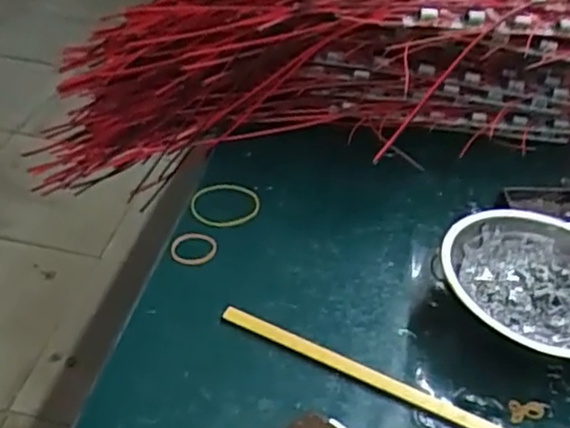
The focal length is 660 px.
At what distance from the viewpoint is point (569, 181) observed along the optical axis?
55.8 centimetres

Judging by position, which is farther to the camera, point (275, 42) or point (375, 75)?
point (375, 75)

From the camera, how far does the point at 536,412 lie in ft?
1.23

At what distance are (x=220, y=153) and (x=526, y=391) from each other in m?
0.32

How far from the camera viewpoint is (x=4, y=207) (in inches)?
68.07

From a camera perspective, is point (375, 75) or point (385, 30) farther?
point (375, 75)

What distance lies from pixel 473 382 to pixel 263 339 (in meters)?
0.12

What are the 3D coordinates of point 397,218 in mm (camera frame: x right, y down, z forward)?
(86, 3, 504)

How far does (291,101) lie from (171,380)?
286 mm

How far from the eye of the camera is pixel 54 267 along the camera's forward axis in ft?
4.79

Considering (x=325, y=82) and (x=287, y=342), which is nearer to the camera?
(x=287, y=342)

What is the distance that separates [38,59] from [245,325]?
6.594 feet

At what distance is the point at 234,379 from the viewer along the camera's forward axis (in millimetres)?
377

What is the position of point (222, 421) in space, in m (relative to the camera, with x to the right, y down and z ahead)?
(-0.033, 0.111, 0.357)

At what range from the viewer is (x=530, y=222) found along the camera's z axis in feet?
1.51

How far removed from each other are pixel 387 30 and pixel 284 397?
11.52 inches

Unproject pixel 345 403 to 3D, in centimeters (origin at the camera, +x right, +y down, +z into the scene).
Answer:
(3.4, 10.5, 37.0)

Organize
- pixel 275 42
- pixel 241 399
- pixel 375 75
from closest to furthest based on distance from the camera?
pixel 241 399, pixel 275 42, pixel 375 75

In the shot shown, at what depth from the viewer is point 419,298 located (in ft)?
1.44

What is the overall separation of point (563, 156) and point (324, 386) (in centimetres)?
34.6

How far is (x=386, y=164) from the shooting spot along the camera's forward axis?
57.1 centimetres

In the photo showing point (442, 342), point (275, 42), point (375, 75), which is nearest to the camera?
point (442, 342)

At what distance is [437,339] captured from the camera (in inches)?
16.18
